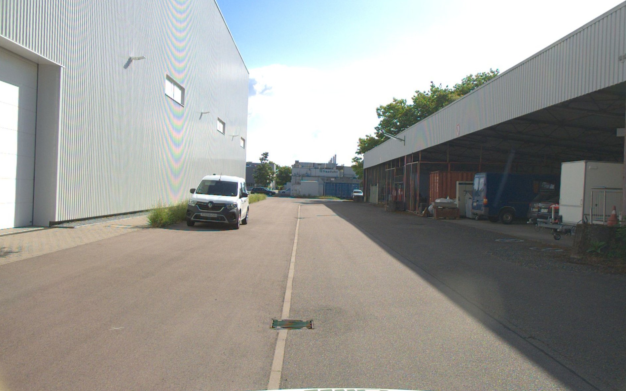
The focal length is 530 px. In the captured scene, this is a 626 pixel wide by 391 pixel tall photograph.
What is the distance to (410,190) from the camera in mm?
38291

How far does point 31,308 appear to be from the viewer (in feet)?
20.5

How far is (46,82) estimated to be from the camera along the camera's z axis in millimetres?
15204

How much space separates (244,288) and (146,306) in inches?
74.1

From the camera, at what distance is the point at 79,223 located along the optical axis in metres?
16.6

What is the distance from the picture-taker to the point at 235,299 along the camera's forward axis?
295 inches

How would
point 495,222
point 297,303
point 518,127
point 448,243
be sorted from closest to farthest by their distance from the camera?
point 297,303 → point 448,243 → point 495,222 → point 518,127

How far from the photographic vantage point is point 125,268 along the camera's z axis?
30.8 feet

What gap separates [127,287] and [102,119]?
40.2 ft

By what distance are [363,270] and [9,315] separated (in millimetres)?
6151

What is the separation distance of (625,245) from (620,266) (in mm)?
1065

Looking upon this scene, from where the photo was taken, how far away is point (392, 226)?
22.0m

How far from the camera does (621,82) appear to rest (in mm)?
12321

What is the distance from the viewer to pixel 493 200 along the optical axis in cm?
2448

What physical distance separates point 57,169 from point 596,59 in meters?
14.8

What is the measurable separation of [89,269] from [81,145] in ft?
29.3

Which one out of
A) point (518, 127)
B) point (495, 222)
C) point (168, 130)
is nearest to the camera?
point (495, 222)

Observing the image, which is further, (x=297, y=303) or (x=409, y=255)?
(x=409, y=255)

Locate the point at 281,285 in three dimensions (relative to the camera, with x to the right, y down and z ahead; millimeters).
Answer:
(-520, 1407, 8753)

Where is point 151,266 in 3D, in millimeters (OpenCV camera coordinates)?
(-2931, 1237, 9722)

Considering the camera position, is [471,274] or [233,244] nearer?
[471,274]

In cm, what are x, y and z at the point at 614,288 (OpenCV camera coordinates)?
(469, 138, 828)

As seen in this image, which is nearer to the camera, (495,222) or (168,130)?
(495,222)
